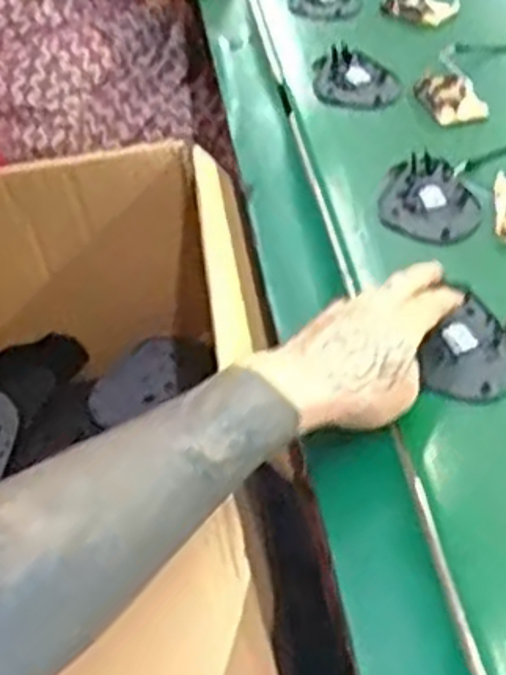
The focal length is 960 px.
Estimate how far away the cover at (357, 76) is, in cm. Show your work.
Edge pixels: (312, 83), (400, 84)
Real size ~ 8.4 cm
Size in pixels = sqrt((400 - 312)**2 + (84 - 83)**2) = 88 px
Depth = focal length * real size / size in pixels = 960 * 8.4 / 88 = 91.6 cm
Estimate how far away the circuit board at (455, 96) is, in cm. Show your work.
Edge pixels: (418, 101), (484, 101)
Real size ~ 6.0 cm
Size in pixels = 484 - 418 = 66 px
Depth = focal length * real size / size in pixels = 960 * 6.0 / 66 = 87.3 cm
